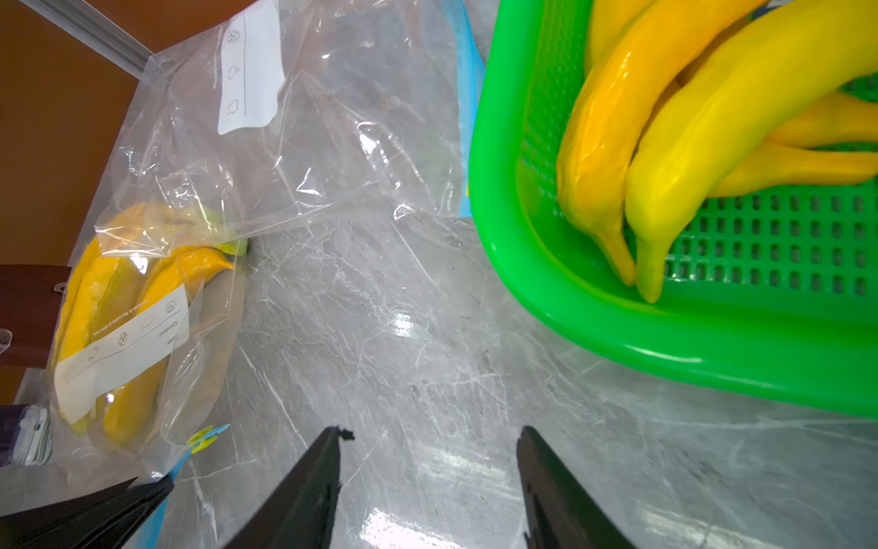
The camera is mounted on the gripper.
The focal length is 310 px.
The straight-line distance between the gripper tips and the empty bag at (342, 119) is 29.1 cm.
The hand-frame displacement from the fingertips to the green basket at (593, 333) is 4.6 cm to the right, 3.4 cm up and 0.8 cm forward.
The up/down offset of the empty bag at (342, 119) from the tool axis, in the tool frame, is 7.5 cm up.
